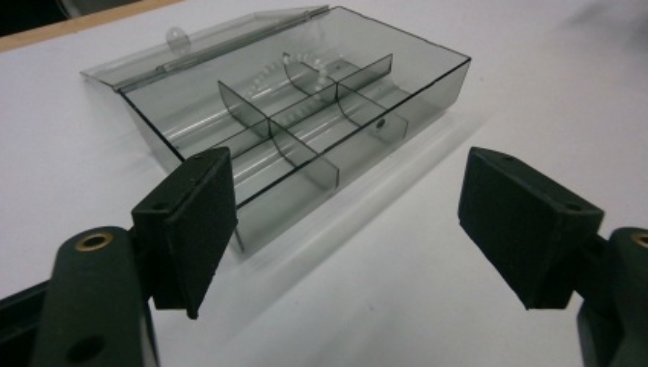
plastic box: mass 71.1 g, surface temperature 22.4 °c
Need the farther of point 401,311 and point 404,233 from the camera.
Point 404,233.

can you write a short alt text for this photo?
a clear smoky plastic box with dividers sits on a white surface between two black gripper fingers.

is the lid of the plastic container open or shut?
the lid is open.

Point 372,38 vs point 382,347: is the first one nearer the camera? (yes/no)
No.

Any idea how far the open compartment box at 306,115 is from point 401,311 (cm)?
14.0 cm.

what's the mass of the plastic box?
71.1 g

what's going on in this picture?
two dark gripper fingers are spread apart in front of a see-through divided box on a white tabletop.

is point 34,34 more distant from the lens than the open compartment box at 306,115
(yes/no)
Yes.

